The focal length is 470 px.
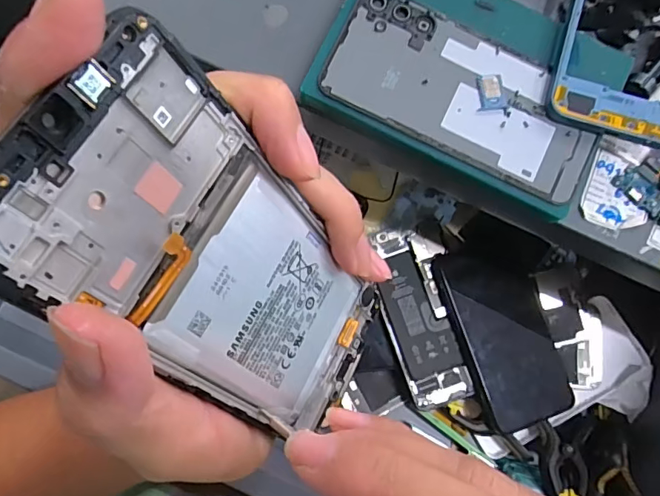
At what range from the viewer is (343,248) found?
17.5 centimetres

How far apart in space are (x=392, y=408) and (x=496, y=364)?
0.10 metres

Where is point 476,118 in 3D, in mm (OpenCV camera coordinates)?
(82, -73, 272)

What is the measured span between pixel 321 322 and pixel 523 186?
0.16 meters

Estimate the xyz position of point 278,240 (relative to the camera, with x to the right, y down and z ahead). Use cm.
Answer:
(-1.7, -0.2, 15.7)

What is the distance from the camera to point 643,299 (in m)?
0.47

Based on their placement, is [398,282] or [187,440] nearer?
[187,440]

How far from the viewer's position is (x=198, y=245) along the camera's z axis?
133 millimetres

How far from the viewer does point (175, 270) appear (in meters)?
0.13

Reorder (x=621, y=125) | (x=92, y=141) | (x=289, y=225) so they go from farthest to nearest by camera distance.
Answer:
(x=621, y=125) → (x=289, y=225) → (x=92, y=141)

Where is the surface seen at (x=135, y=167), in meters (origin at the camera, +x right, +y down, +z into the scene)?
(-0.049, -0.020, 0.118)

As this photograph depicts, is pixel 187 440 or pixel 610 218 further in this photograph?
pixel 610 218

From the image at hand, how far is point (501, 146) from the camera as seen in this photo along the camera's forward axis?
0.888 feet

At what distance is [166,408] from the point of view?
127mm

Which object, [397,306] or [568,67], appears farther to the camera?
[397,306]

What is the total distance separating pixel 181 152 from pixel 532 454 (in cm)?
40.4

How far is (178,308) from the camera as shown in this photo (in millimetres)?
130

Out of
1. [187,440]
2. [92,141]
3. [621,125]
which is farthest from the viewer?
[621,125]

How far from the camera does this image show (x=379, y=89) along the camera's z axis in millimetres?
269

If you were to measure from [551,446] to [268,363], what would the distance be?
1.104ft

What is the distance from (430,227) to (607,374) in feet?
0.66

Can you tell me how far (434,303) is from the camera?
16.37 inches

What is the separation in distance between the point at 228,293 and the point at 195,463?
0.170 feet
